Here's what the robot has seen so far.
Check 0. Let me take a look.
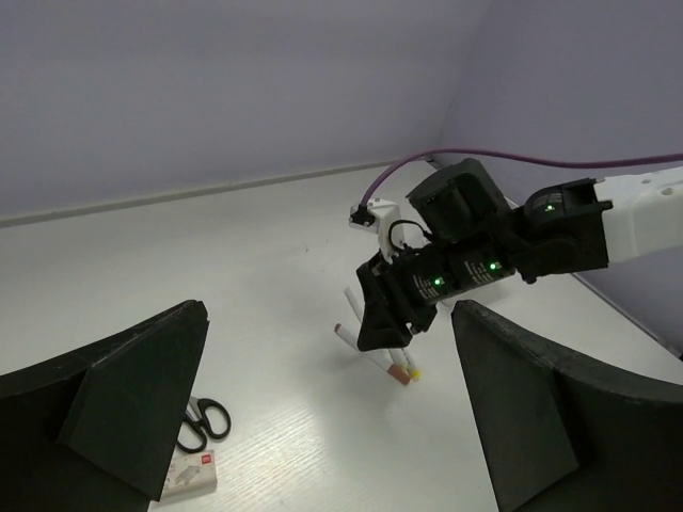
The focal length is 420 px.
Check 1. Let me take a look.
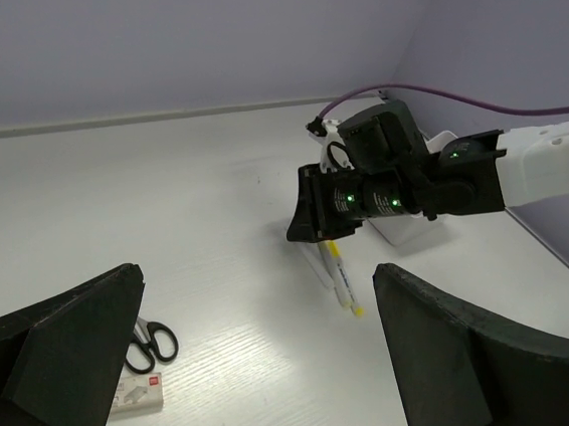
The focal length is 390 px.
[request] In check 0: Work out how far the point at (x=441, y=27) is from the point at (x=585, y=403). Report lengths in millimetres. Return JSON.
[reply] {"estimate_mm": 934}
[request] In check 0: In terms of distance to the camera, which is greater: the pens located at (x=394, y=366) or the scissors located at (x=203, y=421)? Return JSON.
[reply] {"estimate": "pens"}
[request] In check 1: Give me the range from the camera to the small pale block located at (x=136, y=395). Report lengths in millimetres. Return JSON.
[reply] {"estimate_mm": 371}
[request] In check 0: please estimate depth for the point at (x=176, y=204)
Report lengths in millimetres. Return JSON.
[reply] {"estimate_mm": 697}
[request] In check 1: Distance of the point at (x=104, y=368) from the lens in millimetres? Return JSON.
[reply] {"estimate_mm": 116}
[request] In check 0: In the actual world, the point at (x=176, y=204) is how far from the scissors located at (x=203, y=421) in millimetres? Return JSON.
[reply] {"estimate_mm": 395}
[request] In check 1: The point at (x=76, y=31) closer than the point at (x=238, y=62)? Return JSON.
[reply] {"estimate": true}
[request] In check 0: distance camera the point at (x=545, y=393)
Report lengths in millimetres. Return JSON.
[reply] {"estimate_mm": 81}
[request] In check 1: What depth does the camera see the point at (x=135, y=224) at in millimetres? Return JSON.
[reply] {"estimate_mm": 526}
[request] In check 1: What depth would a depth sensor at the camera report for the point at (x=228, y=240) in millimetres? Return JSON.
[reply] {"estimate_mm": 551}
